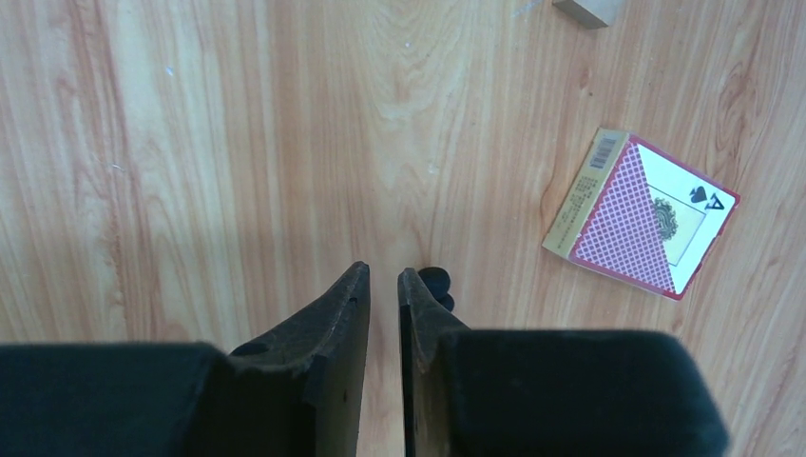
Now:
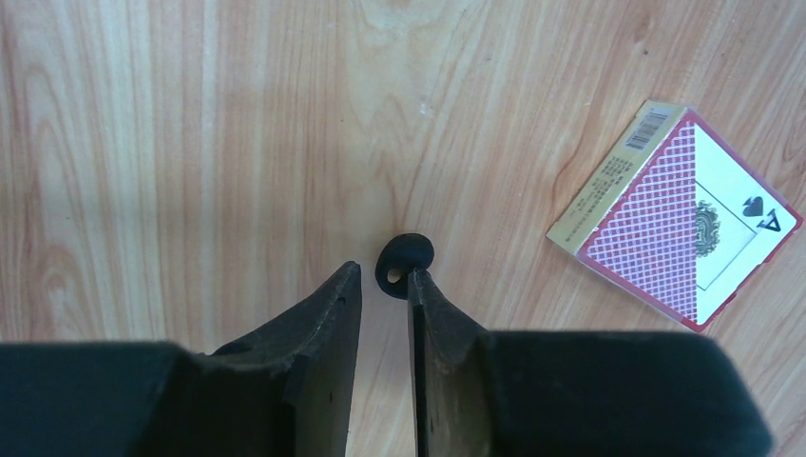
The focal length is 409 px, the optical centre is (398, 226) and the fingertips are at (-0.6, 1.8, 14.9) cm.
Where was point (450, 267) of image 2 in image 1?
[471, 284]
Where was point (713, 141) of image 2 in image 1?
[654, 153]
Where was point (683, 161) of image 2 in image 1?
[635, 172]
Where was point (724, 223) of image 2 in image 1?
[678, 211]
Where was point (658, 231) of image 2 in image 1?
[628, 228]
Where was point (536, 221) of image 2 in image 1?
[532, 236]
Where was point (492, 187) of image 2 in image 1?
[493, 217]
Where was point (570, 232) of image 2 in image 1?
[560, 240]
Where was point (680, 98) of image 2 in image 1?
[624, 121]
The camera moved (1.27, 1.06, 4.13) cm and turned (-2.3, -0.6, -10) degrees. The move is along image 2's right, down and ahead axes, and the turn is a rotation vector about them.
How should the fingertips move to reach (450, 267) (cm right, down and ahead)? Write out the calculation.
In image 1: (471, 284)
Lens distortion: small
Corrected for the turn = (471, 284) rotated by (2.3, 0.6, 10) degrees = (465, 280)
Parallax in x = 465 - 450 = 15 px
Pixels from centre = 465 - 398 = 67 px
Depth = (focal length · move right - pixels from centre · move ahead) / parallax = (409 · 1.27 - 67 · 4.13) / 15 = (519.43 - 276.71) / 15 = 242.72 / 15 = 16.2 cm
Right of the camera = (x - centre x) · depth / focal length = (450 - 398) · 16.2 / 409 = 2.1 cm
Down from the camera = (y - centre y) · depth / focal length = (267 - 226) · 16.2 / 409 = 1.6 cm
From the fingertips = (right, down, depth) - fingertips = (2.1, 1.6, 16.2) - (-0.6, 1.8, 14.9) = (2.7, -0.2, 1.3) cm
Between the fingers? maybe
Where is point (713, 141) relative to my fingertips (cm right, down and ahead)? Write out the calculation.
In image 1: (654, 153)
Lens distortion: small
Corrected for the turn = (654, 153) rotated by (2.3, 0.6, 10) degrees = (672, 182)
Parallax in x = 672 - 713 = -41 px
Pixels from centre = 672 - 398 = 274 px
Depth = (focal length · move right - pixels from centre · move ahead) / parallax = (409 · 1.27 - 274 · 4.13) / (-41) = (519.43 - 1131.62) / (-41) = -612.19 / (-41) = 14.9 cm
Right of the camera = (x - centre x) · depth / focal length = (713 - 398) · 14.9 / 409 = 11.5 cm
Down from the camera = (y - centre y) · depth / focal length = (141 - 226) · 14.9 / 409 = -3.1 cm
From the fingertips = (right, down, depth) - fingertips = (11.5, -3.1, 14.9) - (-0.6, 1.8, 14.9) = (12.1, -4.9, 0.0) cm
Between the fingers? no
